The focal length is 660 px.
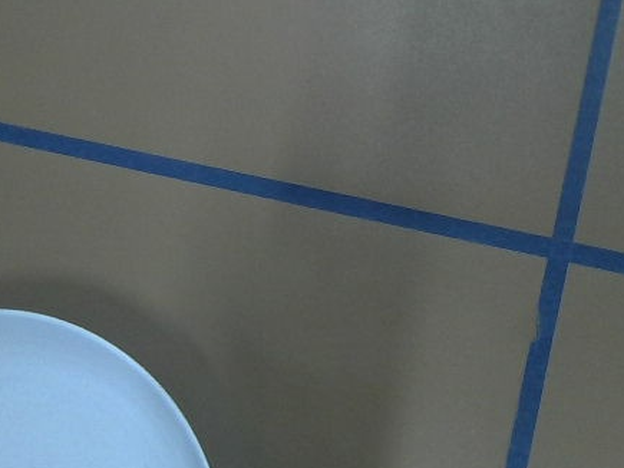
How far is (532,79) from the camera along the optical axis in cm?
32.3

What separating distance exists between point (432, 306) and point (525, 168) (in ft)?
0.27

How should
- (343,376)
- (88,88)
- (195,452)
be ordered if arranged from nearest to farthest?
(195,452), (343,376), (88,88)

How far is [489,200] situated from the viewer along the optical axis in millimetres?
322

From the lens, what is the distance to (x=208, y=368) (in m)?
0.34

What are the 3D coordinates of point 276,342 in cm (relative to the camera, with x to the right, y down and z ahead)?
(-1.8, 5.4, 33.2)

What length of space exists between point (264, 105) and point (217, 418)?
0.16m

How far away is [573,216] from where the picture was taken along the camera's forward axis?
1.038 feet

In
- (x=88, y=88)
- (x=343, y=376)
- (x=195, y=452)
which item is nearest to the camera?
(x=195, y=452)

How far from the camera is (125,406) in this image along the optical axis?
0.33 meters

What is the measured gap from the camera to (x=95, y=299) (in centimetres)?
34.6

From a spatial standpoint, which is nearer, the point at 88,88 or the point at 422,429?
the point at 422,429

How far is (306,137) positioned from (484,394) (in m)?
0.15

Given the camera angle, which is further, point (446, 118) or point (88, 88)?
point (88, 88)

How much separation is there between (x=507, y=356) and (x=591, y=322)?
4.3 cm

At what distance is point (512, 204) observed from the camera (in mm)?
321

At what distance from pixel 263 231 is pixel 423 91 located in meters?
0.11

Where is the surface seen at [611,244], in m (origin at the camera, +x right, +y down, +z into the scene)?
(0.144, 0.005, 0.313)

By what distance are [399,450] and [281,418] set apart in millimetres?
59

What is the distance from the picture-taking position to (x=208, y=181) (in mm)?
341

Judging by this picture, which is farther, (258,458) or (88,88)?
(88,88)

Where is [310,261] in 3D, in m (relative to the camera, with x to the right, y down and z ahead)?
(-0.001, 0.014, 0.332)

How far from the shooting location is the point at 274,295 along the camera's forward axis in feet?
1.09
